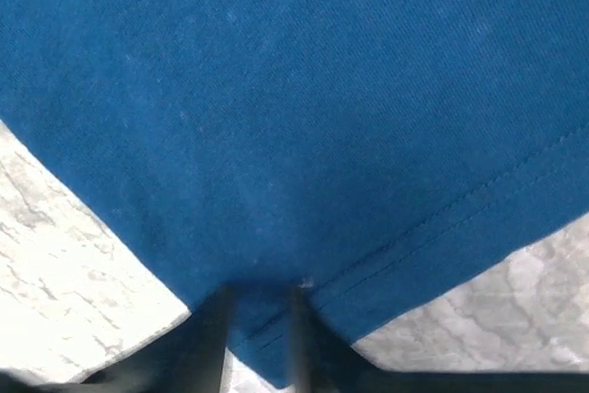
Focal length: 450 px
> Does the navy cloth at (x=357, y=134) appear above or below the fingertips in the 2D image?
The navy cloth at (x=357, y=134) appears above the fingertips in the 2D image.
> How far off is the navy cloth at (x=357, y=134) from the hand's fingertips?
6.2 centimeters away.
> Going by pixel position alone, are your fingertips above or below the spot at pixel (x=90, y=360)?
In the image, the fingertips are above the spot at pixel (x=90, y=360).
